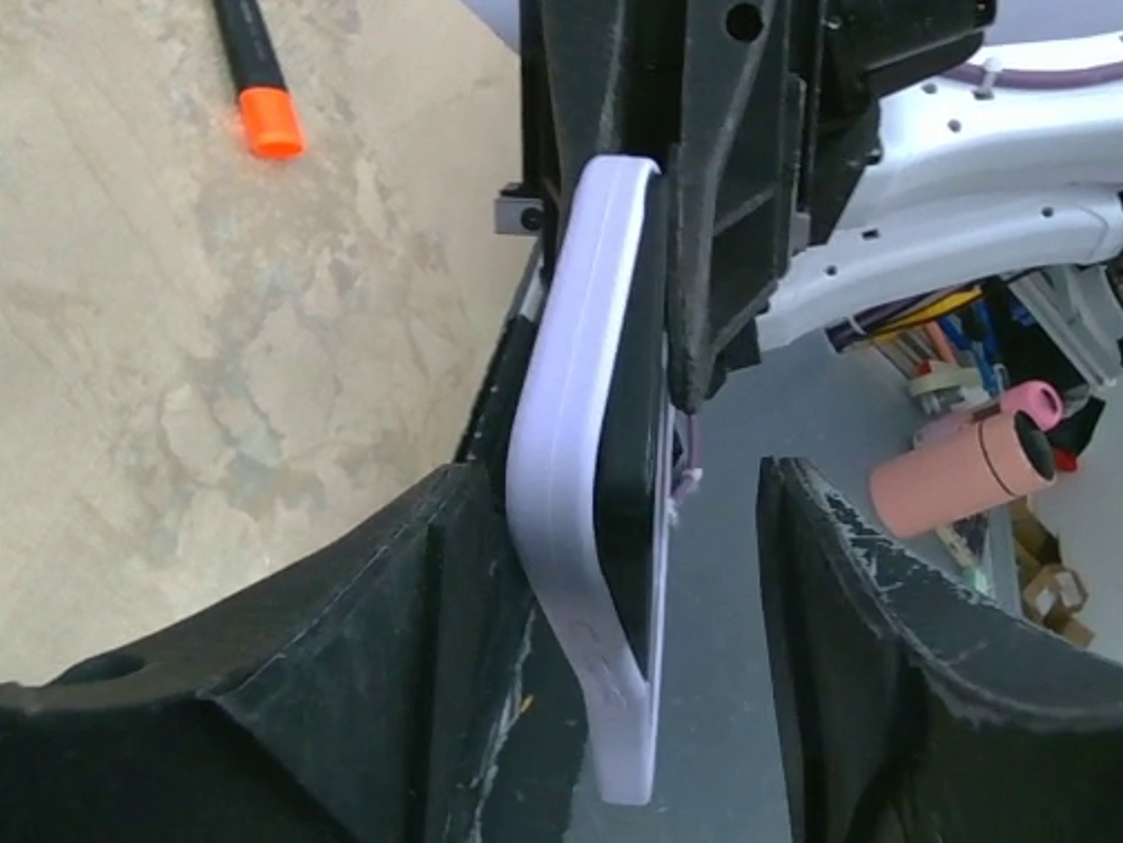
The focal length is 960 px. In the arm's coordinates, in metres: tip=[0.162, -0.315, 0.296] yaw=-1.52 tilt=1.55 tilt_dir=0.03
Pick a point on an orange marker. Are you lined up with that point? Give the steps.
Orange marker: at (272, 134)
Where the gripper would land if lowered vertically: (17, 810)
Gap right in the image ≈ -0.014 m (measured in the arm's xy plane; from this camera angle, the point appears right of the landing spot)
Gap up in the image ≈ 0.308 m
Image right, in the arm's axes = (cos(yaw), sin(yaw)) = (cos(-1.52), sin(-1.52)) = (0.051, -0.999)
Image up, in the arm's axes = (-sin(yaw), cos(yaw)) = (0.999, 0.051)
Move = gap right × image right + gap up × image up = -0.014 × (0.051, -0.999) + 0.308 × (0.999, 0.051) = (0.307, 0.030) m
New position = tip + move = (0.162, -0.315) + (0.307, 0.030) = (0.469, -0.285) m
Distance to move = √(0.307² + 0.030²) = 0.308 m
Lined up (within 0.02 m)? 0.308 ≥ 0.02, so no
